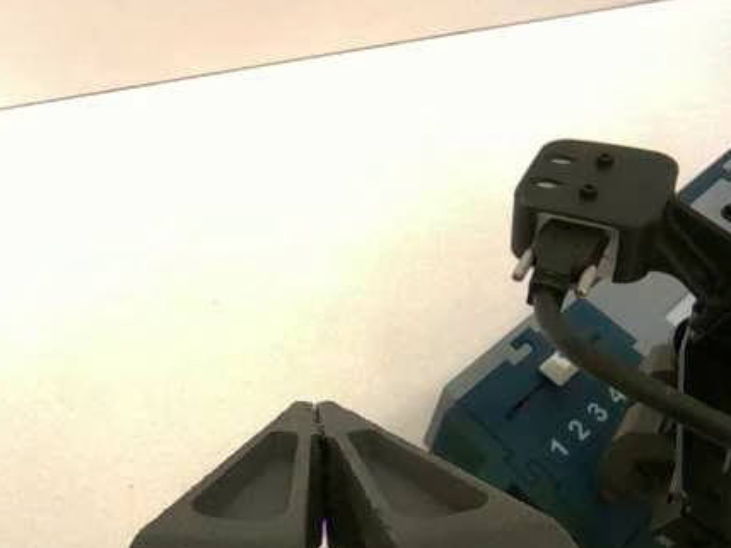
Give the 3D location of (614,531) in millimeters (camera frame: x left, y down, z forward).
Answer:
(-114, 120, 356)

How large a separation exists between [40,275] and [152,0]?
23.4 centimetres

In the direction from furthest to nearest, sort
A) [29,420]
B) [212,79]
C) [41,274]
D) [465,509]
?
[212,79] → [41,274] → [29,420] → [465,509]

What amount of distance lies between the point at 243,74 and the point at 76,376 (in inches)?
12.30

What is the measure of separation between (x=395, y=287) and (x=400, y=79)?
0.217 meters

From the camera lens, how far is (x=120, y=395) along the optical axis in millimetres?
466

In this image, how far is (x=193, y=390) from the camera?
0.473 metres

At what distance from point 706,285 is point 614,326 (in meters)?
0.165

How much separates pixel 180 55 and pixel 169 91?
0.032 meters

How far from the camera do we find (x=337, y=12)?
63.7 centimetres

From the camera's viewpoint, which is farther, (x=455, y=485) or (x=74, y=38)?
(x=74, y=38)

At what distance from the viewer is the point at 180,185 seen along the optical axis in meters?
0.571

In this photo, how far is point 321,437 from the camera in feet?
0.416

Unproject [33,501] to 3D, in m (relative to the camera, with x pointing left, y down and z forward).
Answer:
(0.201, 0.138, 0.422)

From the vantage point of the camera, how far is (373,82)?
2.138 feet

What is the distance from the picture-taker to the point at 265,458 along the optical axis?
0.353 feet

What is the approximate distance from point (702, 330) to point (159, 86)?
504 mm

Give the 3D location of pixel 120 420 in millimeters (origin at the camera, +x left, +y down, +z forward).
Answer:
(157, 95, 456)

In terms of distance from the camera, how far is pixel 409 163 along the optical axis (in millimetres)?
601

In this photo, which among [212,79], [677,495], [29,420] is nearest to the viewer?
[677,495]

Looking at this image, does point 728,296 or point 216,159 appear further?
point 216,159

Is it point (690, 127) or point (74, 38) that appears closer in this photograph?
point (74, 38)

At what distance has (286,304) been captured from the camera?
0.517m
